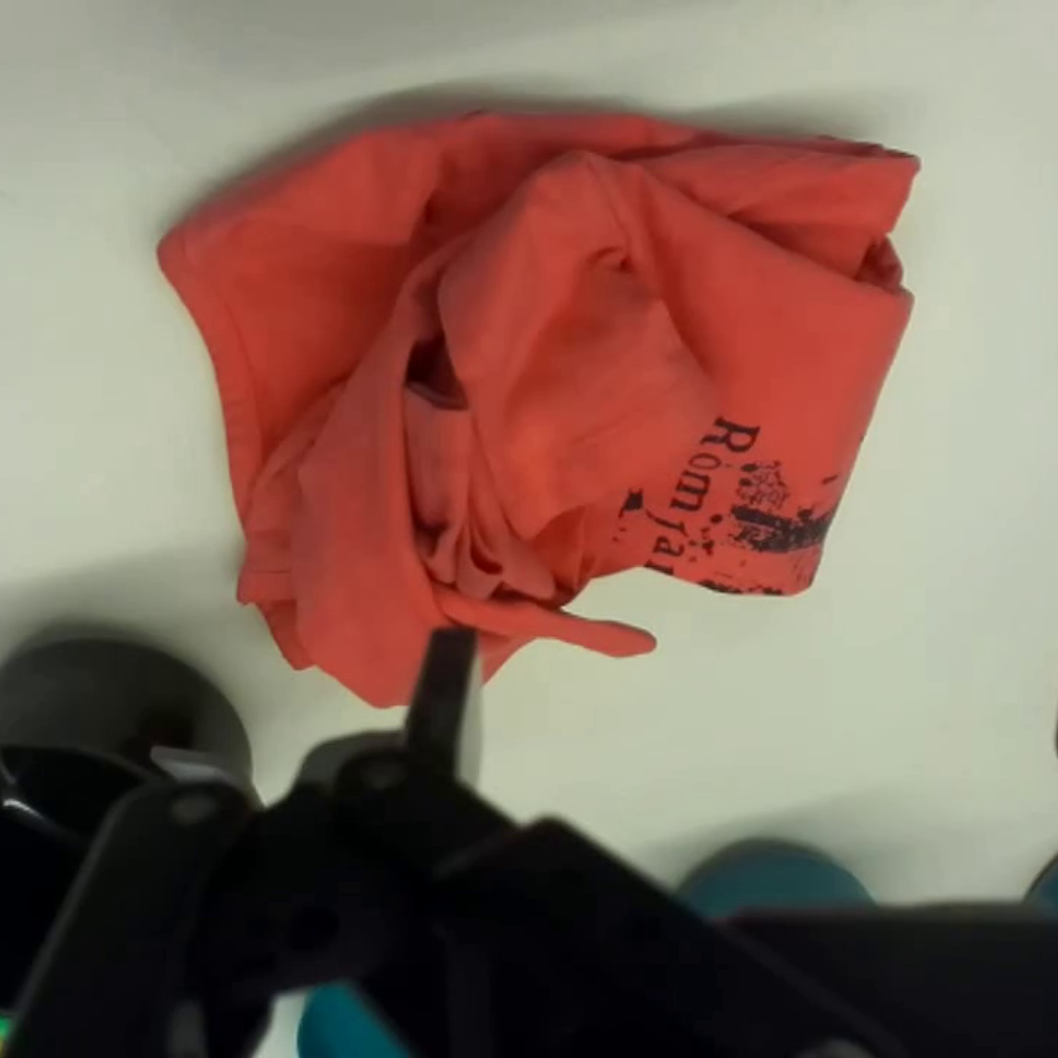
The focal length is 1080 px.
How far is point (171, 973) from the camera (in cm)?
8.7
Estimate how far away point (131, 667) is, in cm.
38.7
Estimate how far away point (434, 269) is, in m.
0.330
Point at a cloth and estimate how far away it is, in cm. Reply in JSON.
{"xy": [553, 318], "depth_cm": 32.7}
